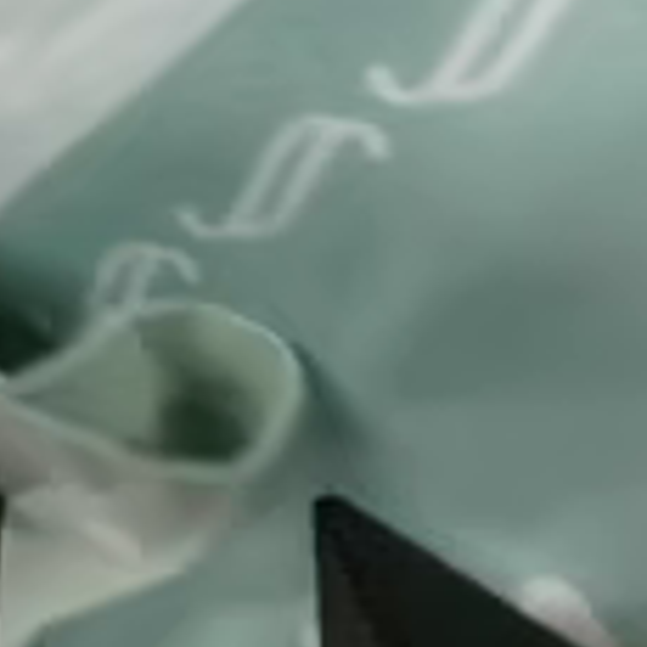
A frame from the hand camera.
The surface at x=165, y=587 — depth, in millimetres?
215 mm
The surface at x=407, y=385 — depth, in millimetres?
181 mm
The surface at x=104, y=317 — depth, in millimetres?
200 mm
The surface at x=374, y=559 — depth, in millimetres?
172 mm
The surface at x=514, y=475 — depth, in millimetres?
181 mm
